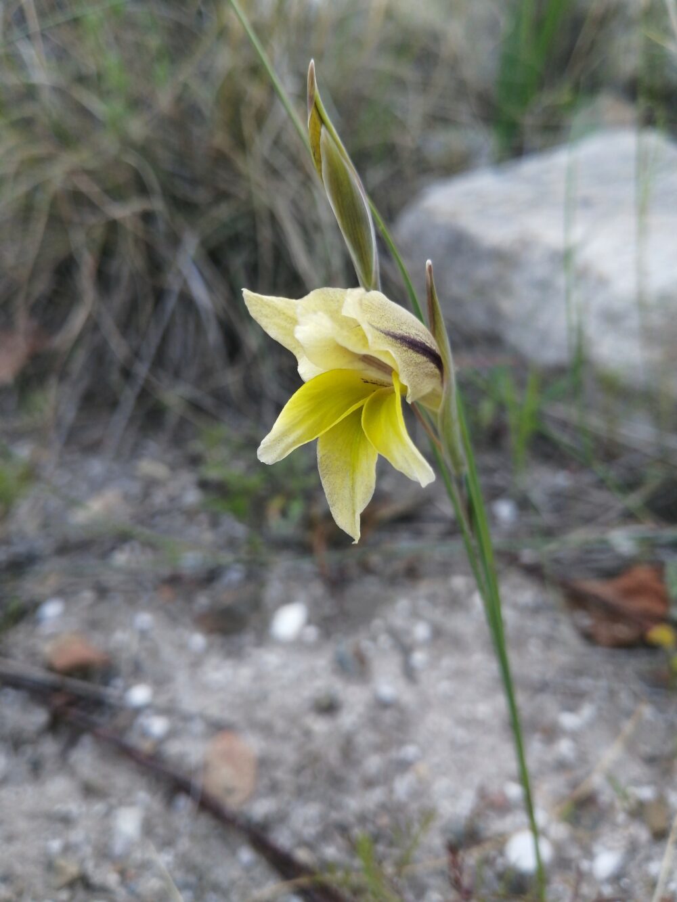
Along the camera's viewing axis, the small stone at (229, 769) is 34.7 cm out.
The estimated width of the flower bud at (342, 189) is 0.7 cm.
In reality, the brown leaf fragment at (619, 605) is 2.6 cm wide.
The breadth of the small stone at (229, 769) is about 1.8 cm.
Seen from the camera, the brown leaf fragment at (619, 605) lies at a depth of 38.9 cm.
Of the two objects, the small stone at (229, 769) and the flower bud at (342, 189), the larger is the flower bud.
